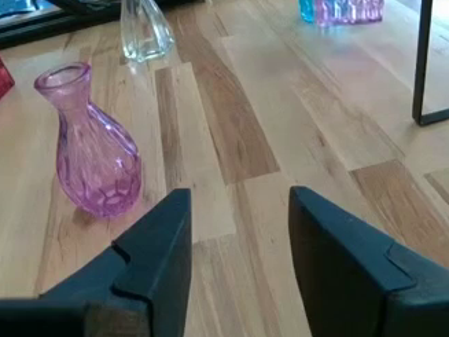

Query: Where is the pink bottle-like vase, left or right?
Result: left
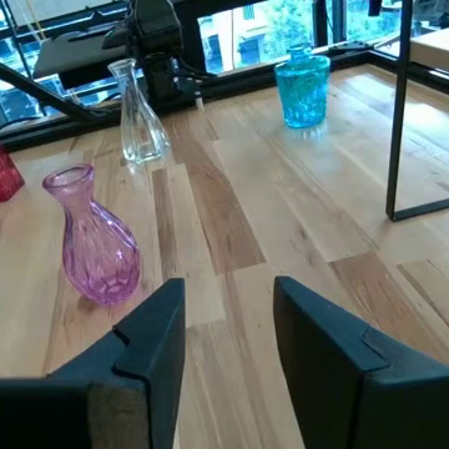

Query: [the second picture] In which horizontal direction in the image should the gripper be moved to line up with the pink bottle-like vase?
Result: left
